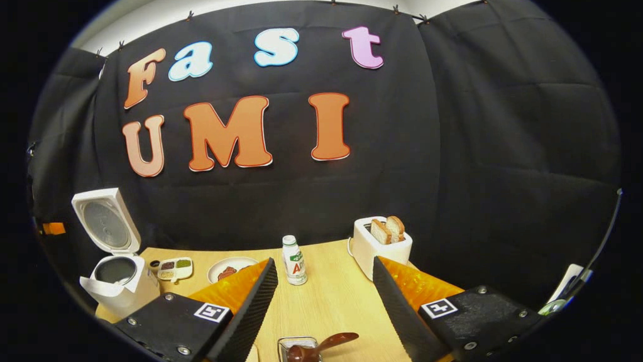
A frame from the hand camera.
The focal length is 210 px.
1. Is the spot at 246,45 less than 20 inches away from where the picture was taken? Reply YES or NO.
NO
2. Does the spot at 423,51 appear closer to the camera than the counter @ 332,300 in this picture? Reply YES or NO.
NO
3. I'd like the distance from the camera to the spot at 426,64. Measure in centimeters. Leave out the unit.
78.1
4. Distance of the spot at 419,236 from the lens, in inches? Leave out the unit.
38.2
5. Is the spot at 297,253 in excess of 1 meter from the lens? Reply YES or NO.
NO
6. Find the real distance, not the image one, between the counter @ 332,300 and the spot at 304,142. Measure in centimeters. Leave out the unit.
62.6
